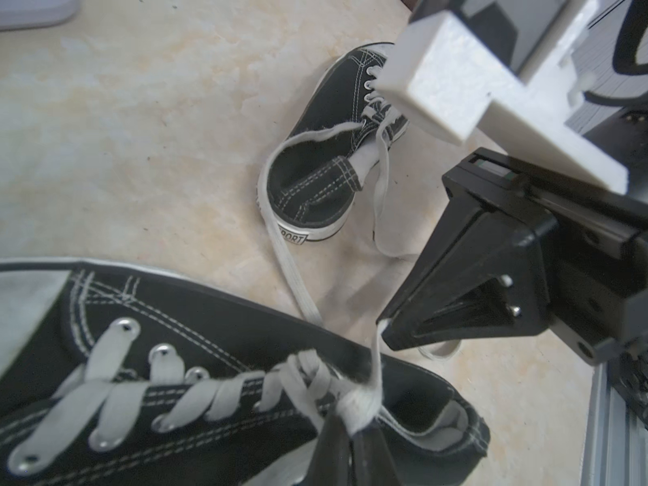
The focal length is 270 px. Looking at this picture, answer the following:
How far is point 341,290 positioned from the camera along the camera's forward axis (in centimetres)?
18.3

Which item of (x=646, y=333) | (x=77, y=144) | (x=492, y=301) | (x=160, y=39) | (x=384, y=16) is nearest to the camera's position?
(x=646, y=333)

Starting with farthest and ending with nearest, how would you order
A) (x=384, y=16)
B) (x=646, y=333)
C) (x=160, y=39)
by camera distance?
(x=384, y=16) → (x=160, y=39) → (x=646, y=333)

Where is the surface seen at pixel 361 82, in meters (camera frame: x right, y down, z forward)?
(0.033, -0.130, 0.241)

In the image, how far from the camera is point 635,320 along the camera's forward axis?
8.7cm

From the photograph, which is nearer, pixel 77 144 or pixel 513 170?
pixel 513 170

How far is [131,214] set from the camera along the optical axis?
0.506 feet

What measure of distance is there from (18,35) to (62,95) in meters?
0.041

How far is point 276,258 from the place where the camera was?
17.5cm

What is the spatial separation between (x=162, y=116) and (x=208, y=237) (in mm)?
85

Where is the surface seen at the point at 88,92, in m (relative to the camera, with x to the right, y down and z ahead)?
(-0.138, -0.082, 0.174)

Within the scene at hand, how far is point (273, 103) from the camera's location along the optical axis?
0.233 m

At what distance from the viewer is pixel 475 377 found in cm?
19.8

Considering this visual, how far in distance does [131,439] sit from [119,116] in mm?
167

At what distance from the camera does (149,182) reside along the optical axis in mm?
166

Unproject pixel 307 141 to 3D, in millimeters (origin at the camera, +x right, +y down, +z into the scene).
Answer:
(-10, -61, 182)

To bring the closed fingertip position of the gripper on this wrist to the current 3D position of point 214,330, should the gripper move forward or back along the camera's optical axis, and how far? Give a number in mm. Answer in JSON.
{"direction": "forward", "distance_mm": 28}

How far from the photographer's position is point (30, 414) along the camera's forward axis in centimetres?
8.5

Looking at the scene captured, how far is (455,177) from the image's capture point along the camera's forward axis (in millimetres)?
140

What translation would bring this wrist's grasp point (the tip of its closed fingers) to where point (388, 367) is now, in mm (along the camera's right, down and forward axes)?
(28, 7, 49)

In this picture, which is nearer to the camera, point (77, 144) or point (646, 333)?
point (646, 333)

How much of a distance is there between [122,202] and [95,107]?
0.203 ft

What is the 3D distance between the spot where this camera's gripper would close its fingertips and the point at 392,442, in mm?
49

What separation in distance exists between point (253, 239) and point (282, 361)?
3.02 inches

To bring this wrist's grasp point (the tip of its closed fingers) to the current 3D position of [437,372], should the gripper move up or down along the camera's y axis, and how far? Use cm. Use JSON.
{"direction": "down", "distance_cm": 3.2}

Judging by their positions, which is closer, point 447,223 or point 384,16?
point 447,223

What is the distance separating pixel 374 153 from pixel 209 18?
18.4cm
